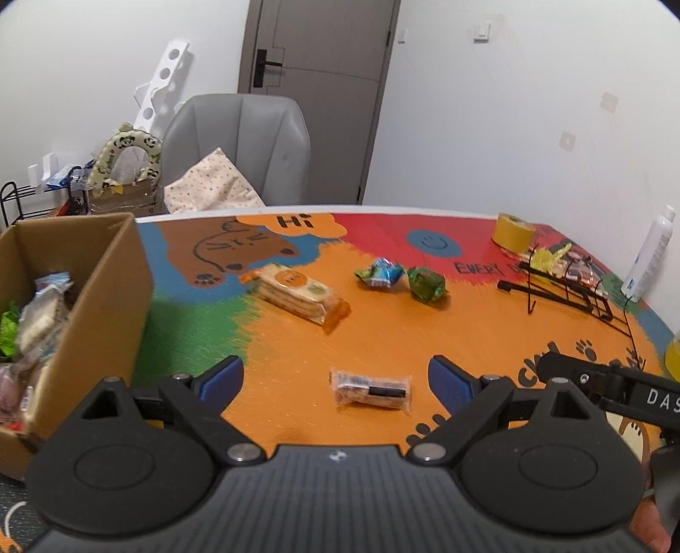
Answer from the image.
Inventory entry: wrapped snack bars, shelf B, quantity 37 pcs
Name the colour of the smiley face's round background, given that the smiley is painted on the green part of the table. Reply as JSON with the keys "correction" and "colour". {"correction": "The smiley is painted on the red part of the table, not the green part.", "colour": "blue"}
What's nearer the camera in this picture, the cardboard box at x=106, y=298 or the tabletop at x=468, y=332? the cardboard box
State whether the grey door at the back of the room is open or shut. Shut
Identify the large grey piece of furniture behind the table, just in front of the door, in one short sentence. It is a grey chair with a high back.
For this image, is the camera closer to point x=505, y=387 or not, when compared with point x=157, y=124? yes
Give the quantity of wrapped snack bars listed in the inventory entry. 37 pcs
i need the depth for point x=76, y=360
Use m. 0.118 meters
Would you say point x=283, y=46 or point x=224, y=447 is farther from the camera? point x=283, y=46
